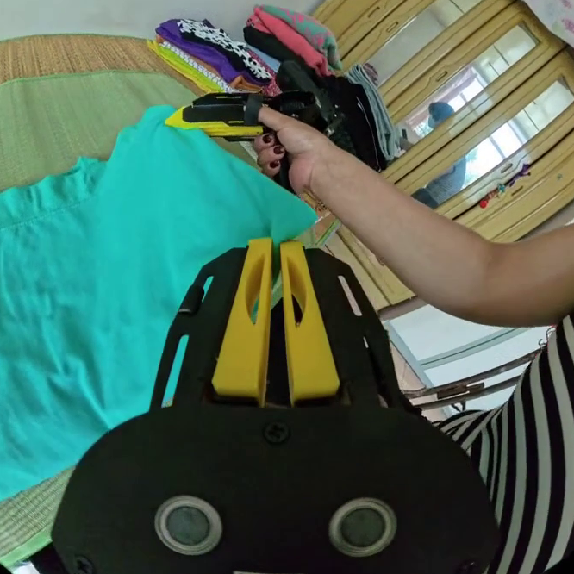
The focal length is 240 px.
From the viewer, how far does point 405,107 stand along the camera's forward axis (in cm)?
109.0

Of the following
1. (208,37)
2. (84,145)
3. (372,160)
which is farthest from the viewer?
(372,160)

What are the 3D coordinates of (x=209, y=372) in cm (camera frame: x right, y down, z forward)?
(-2.3, 2.6, 6.9)

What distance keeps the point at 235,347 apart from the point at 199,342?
0.012 meters

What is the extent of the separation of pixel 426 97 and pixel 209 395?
1702 millimetres

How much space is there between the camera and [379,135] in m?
0.774

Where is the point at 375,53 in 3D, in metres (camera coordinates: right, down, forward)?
(0.558, -1.352, 0.943)

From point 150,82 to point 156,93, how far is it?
0.218 feet

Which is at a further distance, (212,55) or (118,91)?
(212,55)

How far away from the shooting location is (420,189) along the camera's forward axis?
130.4cm

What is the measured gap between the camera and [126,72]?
415mm

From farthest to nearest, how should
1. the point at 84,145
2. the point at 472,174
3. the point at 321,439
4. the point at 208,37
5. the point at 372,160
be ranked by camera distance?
1. the point at 472,174
2. the point at 372,160
3. the point at 208,37
4. the point at 84,145
5. the point at 321,439

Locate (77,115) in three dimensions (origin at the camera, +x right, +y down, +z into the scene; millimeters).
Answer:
(-432, -332, 291)

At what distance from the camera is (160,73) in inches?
20.33

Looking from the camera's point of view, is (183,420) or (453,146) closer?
(183,420)

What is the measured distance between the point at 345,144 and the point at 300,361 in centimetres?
99.4

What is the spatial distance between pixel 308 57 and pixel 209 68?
49.5 centimetres

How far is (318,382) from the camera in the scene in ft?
0.226

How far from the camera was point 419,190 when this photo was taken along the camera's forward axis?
131.9cm

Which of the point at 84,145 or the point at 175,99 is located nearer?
the point at 84,145

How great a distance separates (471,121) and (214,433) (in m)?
1.762

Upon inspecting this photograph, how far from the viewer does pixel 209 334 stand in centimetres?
7.7

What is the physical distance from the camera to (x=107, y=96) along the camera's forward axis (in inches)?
13.89
